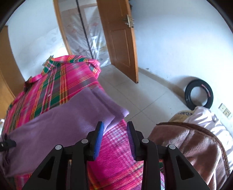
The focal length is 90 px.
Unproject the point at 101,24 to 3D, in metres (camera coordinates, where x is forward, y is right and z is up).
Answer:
(1.394, -0.307, 1.594)

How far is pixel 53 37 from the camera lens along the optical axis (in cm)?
90.7

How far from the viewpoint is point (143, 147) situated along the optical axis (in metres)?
0.07

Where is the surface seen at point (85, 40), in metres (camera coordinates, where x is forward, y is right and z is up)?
(1.460, -0.617, 1.210)

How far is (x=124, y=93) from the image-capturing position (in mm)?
1227

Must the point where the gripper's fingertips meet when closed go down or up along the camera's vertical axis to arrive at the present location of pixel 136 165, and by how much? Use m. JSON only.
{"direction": "down", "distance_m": 0.043}

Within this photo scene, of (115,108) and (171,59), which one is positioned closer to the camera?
(115,108)

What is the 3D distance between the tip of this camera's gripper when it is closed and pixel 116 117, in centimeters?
1.6

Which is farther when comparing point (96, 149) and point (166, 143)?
point (166, 143)

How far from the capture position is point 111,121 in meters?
0.14

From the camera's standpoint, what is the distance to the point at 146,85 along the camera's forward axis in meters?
1.26

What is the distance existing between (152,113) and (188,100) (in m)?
0.49

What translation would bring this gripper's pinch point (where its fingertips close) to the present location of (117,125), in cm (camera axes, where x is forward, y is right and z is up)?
(0.6, 0.1, -0.3)

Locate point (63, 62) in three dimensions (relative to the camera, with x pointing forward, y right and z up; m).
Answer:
(0.478, -0.340, 0.247)

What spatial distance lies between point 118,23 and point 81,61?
993 millimetres

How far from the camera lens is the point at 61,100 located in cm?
21.4

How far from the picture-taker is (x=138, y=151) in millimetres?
66

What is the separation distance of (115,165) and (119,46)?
4.938 ft

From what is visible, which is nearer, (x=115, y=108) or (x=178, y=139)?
(x=115, y=108)

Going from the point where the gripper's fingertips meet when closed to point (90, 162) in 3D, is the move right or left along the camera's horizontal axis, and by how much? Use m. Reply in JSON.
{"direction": "left", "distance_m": 0.036}

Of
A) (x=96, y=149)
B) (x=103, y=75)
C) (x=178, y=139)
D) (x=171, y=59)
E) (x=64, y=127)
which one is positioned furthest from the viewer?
(x=103, y=75)

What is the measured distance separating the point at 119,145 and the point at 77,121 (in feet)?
0.26

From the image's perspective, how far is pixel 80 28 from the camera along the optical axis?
1.24 m

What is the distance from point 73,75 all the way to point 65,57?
293 millimetres

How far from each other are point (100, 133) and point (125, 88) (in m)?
1.25

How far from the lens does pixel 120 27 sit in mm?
933

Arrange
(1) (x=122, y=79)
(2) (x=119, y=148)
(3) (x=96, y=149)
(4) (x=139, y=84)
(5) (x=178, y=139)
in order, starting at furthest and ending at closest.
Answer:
(1) (x=122, y=79) > (4) (x=139, y=84) > (5) (x=178, y=139) > (2) (x=119, y=148) > (3) (x=96, y=149)
